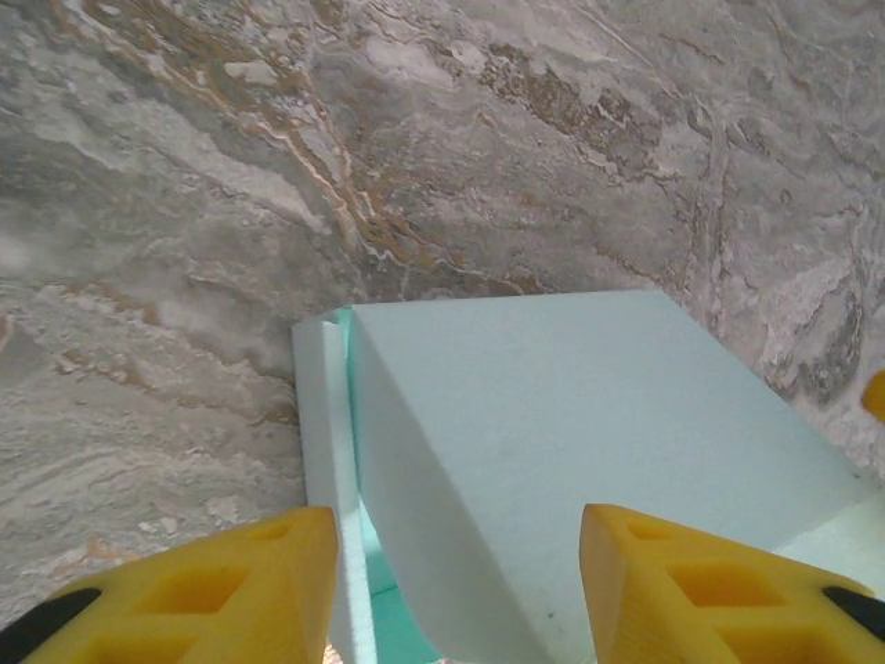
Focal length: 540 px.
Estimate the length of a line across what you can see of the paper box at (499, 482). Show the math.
Real size ≈ 17.7 cm
Edges: (307, 493), (851, 464)
Size in the image = sqrt((851 - 307)^2 + (493 - 464)^2) = 545 px
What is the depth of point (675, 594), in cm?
6.2
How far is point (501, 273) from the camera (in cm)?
23.5
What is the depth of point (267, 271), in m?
0.181
